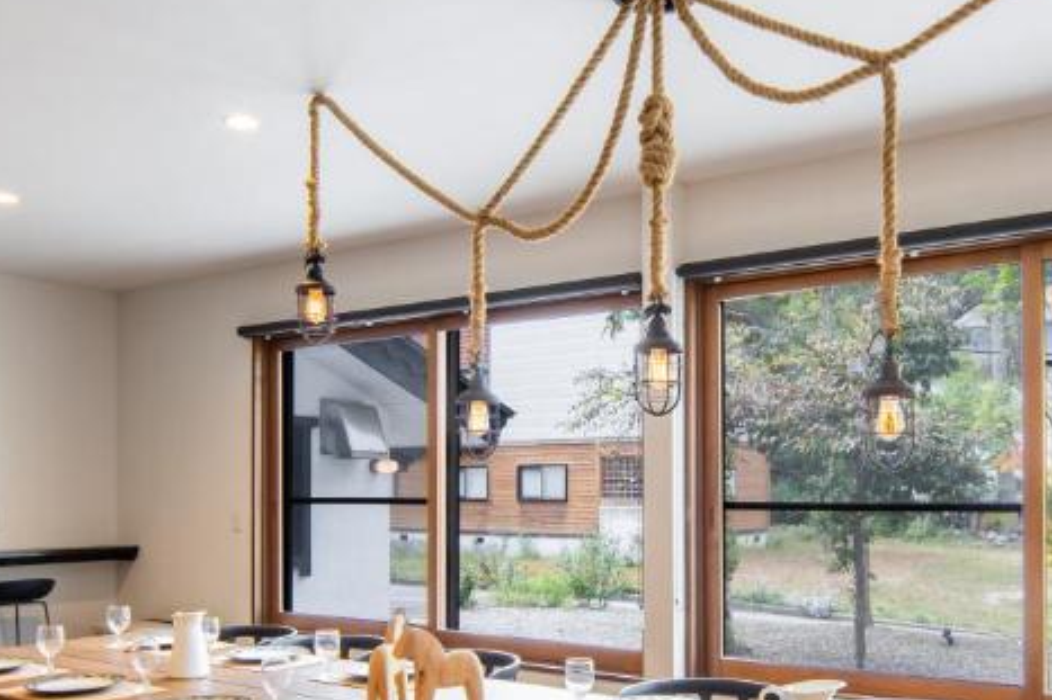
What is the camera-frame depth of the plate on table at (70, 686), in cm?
314.6
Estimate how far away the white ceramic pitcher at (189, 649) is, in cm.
331.8
